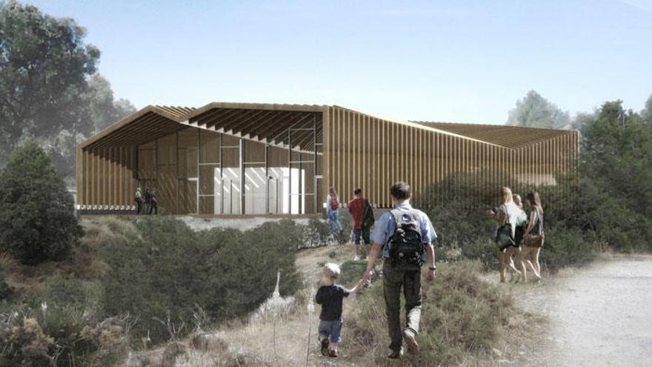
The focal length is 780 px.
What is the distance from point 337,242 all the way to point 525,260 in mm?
10996

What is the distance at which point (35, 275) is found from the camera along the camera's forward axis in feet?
95.9

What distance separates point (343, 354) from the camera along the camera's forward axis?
29.4 ft

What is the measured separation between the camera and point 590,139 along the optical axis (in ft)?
92.6

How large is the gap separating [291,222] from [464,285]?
16538mm

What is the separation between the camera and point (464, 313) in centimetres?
948

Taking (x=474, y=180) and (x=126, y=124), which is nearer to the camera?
(x=474, y=180)

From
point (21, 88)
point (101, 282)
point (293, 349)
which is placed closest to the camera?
point (293, 349)

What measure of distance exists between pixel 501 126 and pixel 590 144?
14115 mm

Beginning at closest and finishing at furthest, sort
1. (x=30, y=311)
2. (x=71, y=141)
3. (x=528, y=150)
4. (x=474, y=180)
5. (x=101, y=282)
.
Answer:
(x=30, y=311) → (x=101, y=282) → (x=474, y=180) → (x=528, y=150) → (x=71, y=141)

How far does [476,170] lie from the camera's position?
26.9 m

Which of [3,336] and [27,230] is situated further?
[27,230]

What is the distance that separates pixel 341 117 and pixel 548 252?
11.9 m

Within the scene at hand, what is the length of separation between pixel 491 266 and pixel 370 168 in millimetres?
11348

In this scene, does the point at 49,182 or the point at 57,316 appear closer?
the point at 57,316

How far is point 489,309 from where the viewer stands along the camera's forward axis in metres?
9.82

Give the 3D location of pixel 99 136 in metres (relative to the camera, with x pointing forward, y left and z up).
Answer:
(37.66, 10.96, 2.26)

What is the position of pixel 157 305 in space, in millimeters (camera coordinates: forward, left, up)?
(14477, 3137, -2261)

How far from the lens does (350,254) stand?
22.3 m

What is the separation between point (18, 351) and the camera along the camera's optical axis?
941 cm

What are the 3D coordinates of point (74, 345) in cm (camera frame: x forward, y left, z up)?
(966, 312, -202)

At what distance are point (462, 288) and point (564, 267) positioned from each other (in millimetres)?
8886

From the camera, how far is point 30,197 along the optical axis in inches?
1182
